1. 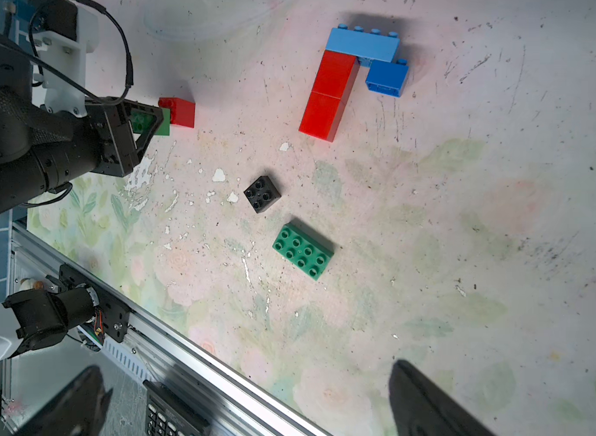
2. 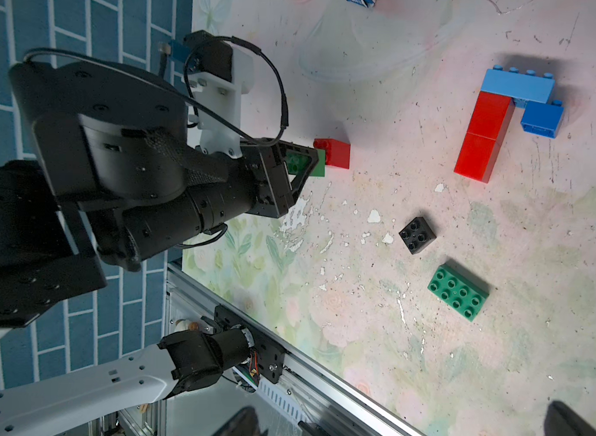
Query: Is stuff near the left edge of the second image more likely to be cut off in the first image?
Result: yes
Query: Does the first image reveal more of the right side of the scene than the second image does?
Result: yes
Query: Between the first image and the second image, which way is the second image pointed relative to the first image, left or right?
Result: left
